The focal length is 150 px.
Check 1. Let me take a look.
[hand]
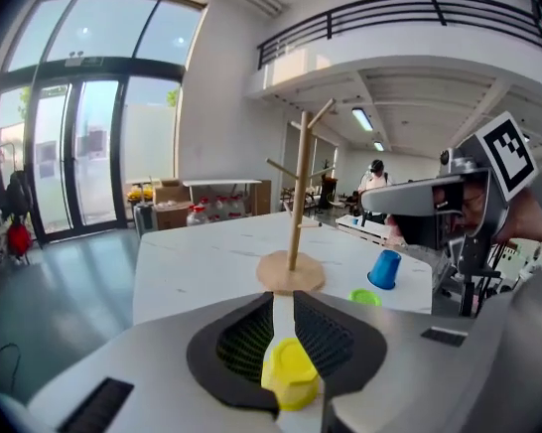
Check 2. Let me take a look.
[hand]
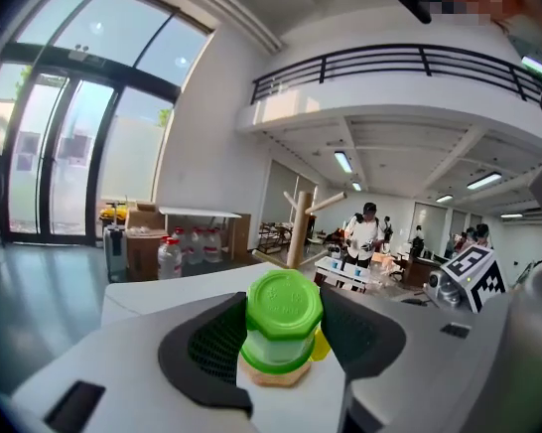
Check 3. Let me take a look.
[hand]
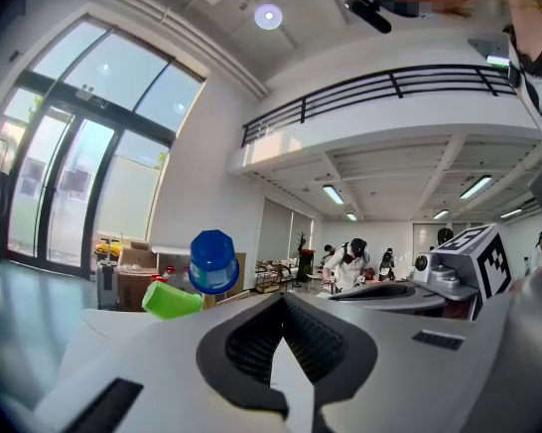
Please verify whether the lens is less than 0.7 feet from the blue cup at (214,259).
yes
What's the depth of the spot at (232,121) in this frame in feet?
approx. 10.1 feet
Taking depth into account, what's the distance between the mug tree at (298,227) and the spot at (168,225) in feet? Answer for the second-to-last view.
approx. 7.3 feet
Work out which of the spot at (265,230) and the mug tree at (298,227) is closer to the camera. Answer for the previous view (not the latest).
the mug tree at (298,227)
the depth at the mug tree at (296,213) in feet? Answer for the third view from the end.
approx. 0.9 feet
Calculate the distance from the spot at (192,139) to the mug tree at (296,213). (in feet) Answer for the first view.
approx. 8.5 feet
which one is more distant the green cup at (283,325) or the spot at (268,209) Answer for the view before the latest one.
the spot at (268,209)
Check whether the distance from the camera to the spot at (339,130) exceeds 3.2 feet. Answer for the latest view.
yes
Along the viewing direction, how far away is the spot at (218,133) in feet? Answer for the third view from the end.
approx. 7.8 feet
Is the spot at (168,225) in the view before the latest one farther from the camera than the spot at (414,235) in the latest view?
no
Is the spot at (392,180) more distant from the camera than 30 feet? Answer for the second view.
no
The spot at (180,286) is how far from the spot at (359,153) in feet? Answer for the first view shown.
approx. 21.2 feet
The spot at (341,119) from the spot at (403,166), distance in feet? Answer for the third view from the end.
approx. 9.8 feet
